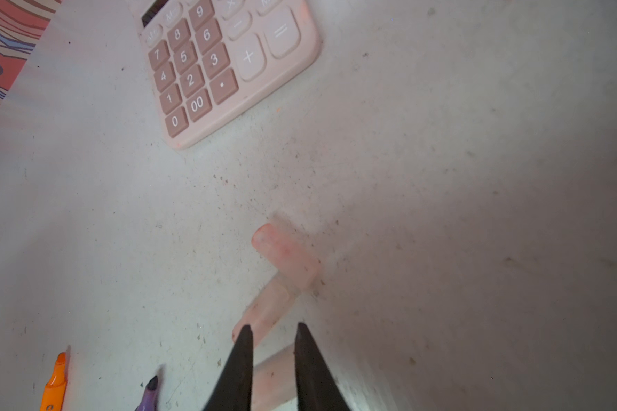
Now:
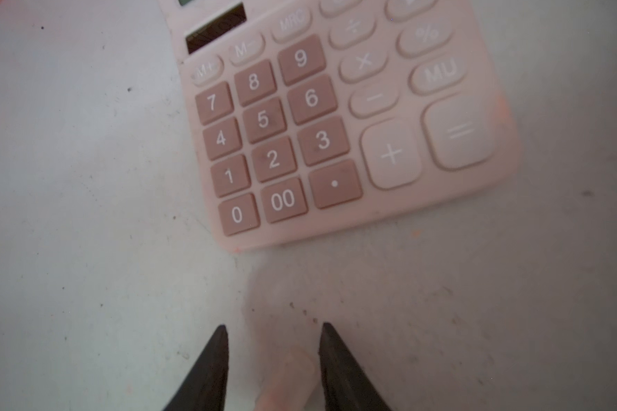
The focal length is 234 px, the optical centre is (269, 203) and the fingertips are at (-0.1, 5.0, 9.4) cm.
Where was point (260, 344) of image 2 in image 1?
[199, 205]
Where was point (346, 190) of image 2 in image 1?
[228, 87]
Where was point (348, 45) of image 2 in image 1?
out of view
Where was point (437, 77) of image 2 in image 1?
[267, 1]
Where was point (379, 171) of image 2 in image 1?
[243, 69]
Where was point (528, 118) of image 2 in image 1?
[325, 17]
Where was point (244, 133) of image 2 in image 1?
[175, 68]
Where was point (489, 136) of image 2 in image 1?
[295, 30]
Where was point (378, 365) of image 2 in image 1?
[258, 196]
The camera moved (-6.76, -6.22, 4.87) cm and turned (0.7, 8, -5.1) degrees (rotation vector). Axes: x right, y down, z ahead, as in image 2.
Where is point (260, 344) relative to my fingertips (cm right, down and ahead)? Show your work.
Same point in image 1: (199, 205)
Lens distortion: small
With the camera's turn undone = (199, 205) rotated by (-0.7, -8, 5.1) degrees = (162, 200)
Parallax in y = 200 - 344 = -144 px
Pixels from centre = 200 - 203 = -3 px
Depth = (focal length × move down - pixels from centre × move ahead) / parallax = (234 × (-6.22) - (-3) × 4.87) / (-144) = (-1455.48 - (-14.61)) / (-144) = -1440.87 / (-144) = 10.0 cm
Right of the camera ≈ -0.4 cm
Down from the camera ≈ 5.6 cm
From the fingertips = (right, down, depth) - fingertips = (-0.4, 5.6, 10.0) - (-0.1, 5.0, 9.4) = (-0.3, 0.6, 0.6) cm
Between the fingers? yes
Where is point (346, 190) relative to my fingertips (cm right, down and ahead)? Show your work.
Same point in image 1: (228, 87)
Lens distortion: small
With the camera's turn undone = (228, 87) rotated by (-0.7, -8, 5.1) degrees = (204, 82)
Parallax in x = 204 - 346 = -142 px
Pixels from centre = 204 - 269 = -65 px
Depth = (focal length × move right - pixels from centre × move ahead) / parallax = (234 × (-6.76) - (-65) × 4.87) / (-142) = (-1581.84 - (-316.55)) / (-142) = -1265.29 / (-142) = 8.9 cm
Right of the camera = (x - centre x) × depth / focal length = (346 - 269) × 8.9 / 234 = 2.9 cm
Down from the camera = (y - centre y) × depth / focal length = (190 - 203) × 8.9 / 234 = -0.5 cm
From the fingertips = (right, down, depth) - fingertips = (2.9, -0.5, 8.9) - (-0.1, 5.0, 9.4) = (3.0, -5.5, -0.5) cm
Between the fingers? no
